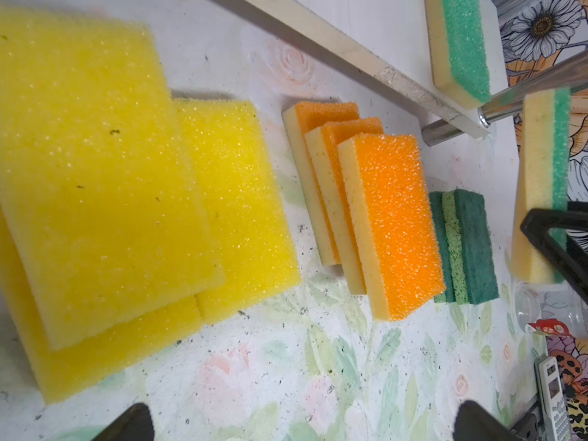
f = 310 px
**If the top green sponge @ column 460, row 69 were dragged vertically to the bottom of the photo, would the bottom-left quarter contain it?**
no

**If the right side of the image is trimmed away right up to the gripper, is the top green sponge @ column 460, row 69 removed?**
yes

